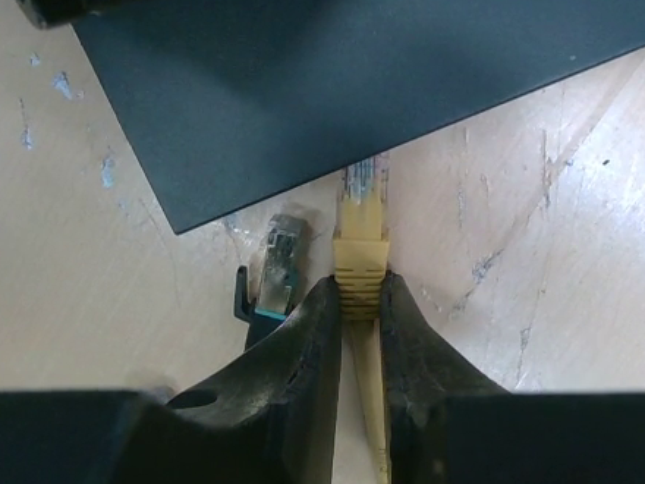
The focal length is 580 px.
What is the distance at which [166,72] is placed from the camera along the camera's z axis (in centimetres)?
12.0

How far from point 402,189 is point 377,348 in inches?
1.60

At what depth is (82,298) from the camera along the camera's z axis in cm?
15.7

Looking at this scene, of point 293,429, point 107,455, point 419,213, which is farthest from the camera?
point 419,213

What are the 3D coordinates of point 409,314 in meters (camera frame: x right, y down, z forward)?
(0.017, 0.014, 0.112)

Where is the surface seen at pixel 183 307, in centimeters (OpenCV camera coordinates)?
(-3.5, 1.7, 15.5)

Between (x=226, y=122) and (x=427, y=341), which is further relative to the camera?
(x=226, y=122)

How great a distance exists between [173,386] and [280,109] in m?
0.084

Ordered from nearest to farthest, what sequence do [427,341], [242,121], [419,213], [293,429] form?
[293,429] → [427,341] → [242,121] → [419,213]

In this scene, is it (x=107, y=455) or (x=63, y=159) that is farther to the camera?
(x=63, y=159)

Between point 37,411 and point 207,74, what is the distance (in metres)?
0.094

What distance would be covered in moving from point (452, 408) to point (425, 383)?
4.7 cm

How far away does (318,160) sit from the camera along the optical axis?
4.81 inches

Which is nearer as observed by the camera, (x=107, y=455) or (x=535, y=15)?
(x=107, y=455)

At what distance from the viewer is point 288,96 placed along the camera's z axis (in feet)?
0.388

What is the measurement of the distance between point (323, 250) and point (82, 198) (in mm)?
61

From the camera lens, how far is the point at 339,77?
116 millimetres

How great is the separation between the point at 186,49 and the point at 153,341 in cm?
7.8

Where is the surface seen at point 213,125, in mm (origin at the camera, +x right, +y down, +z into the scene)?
(-22, -24, 122)

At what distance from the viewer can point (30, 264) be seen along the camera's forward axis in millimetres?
155

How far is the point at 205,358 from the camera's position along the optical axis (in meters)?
0.159

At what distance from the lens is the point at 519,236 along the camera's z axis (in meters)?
0.144

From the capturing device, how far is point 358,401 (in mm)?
158
